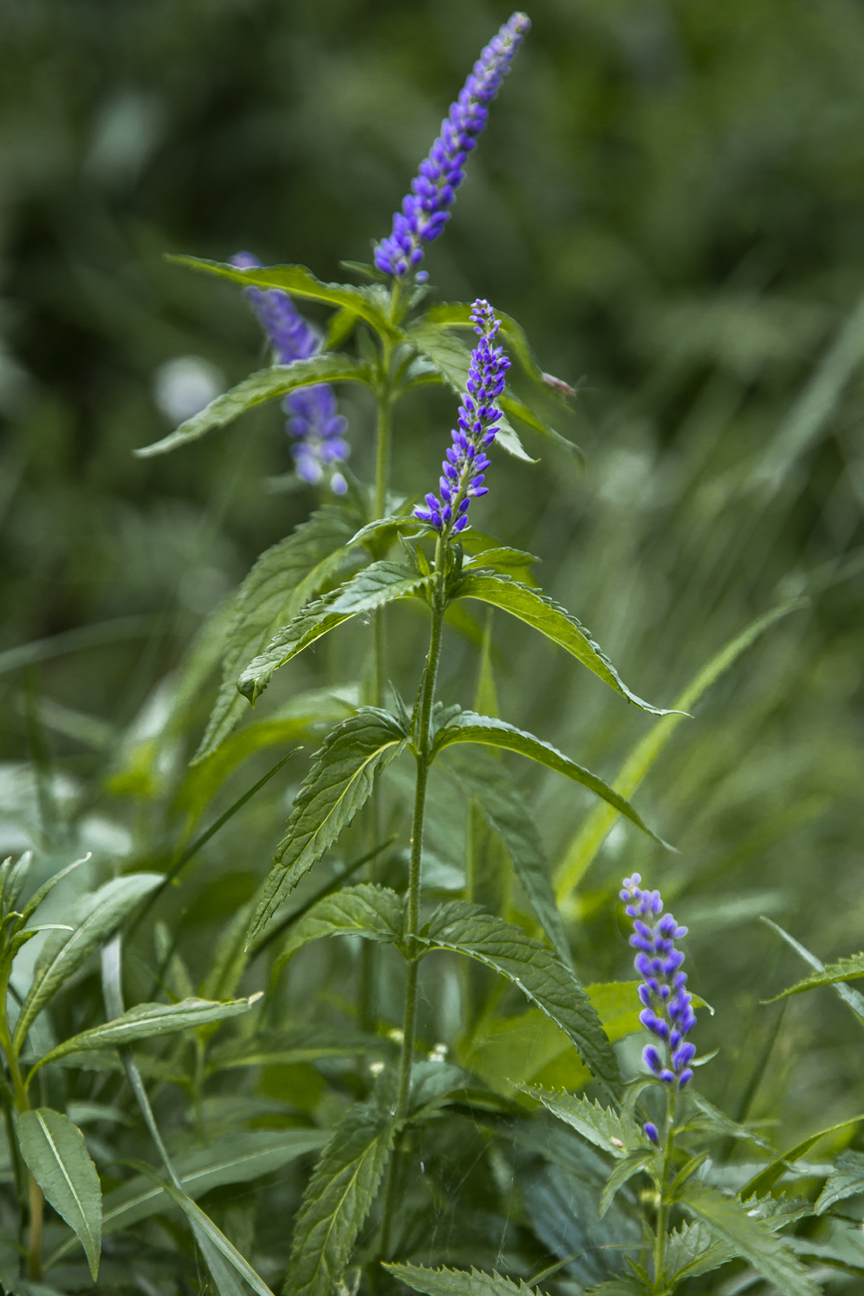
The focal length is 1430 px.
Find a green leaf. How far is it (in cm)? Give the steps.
Location: (651, 752)
Edge pixels: (554, 881), (795, 599)
Span in pixels = √((795 − 554)² + (881 − 599)²) = 371 px
Physical span ≈ 14.2 cm
Depth = focal length × physical span ÷ span in pixels = 1430 × 14.2 ÷ 371 = 54.7 cm
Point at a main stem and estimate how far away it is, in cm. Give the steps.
Location: (418, 863)
Edge pixels: (387, 1252), (437, 542)
Span in pixels = √((437 − 387)² + (1252 − 542)²) = 712 px
Physical span ≈ 21.3 cm
Depth = focal length × physical span ÷ span in pixels = 1430 × 21.3 ÷ 712 = 42.8 cm
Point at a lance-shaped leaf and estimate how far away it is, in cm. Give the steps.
Location: (275, 604)
Edge pixels: (194, 760), (332, 505)
Span in pixels = √((332 − 194)² + (760 − 505)²) = 290 px
Physical span ≈ 9.4 cm
Depth = focal length × physical span ÷ span in pixels = 1430 × 9.4 ÷ 290 = 46.4 cm
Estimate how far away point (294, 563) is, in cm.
47.3
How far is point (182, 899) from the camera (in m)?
0.599
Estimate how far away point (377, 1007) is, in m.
0.542
